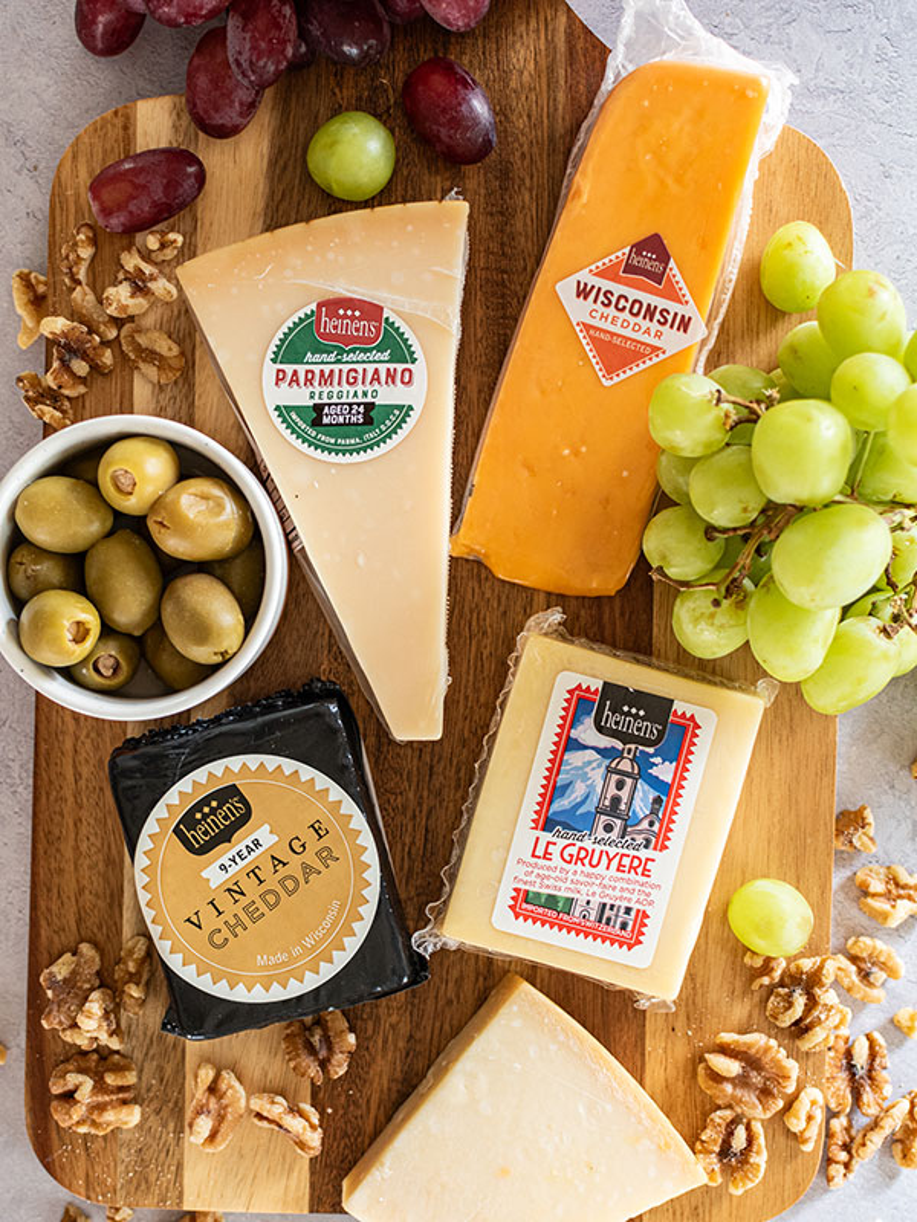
Tell me which of the black wax coated cheese located at x=329, y=755 and the green grape located at x=832, y=556 sits nearer to the lens. the green grape
Give an estimate of the overall length of the hard cheese wedge located at x=353, y=422. about 13.3 centimeters
Longest side of the red grape located at x=145, y=188 — how long? about 2.9 centimeters
I need the width of the red grape located at x=145, y=188. about 1.9 centimeters
What would you say the width of the black wax coated cheese located at x=329, y=755 is? about 6.1 centimeters
Measure the black wax coated cheese located at x=329, y=755 to the orange cheddar block located at x=609, y=330, straight line. about 12.6 centimeters
Next: overall length of the orange cheddar block located at x=609, y=330. about 13.7 centimeters
